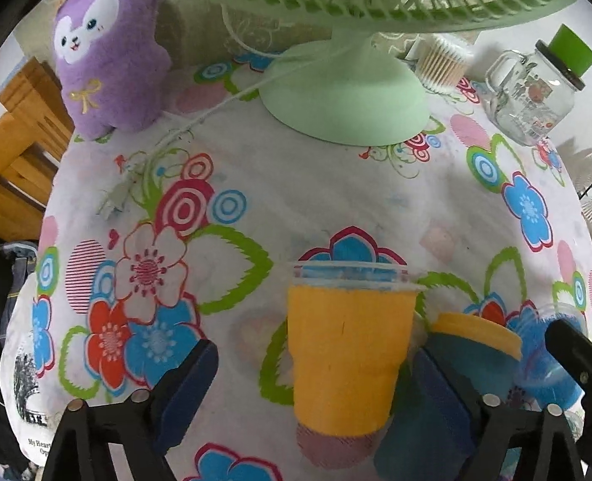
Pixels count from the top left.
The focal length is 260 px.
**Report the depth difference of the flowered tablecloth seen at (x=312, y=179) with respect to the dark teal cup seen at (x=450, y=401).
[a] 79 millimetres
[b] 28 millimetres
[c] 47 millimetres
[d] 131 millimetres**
d

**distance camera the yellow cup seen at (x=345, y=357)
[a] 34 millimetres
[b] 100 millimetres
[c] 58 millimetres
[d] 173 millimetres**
b

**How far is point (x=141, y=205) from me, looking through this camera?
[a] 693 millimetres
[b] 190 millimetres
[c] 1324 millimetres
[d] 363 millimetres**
b

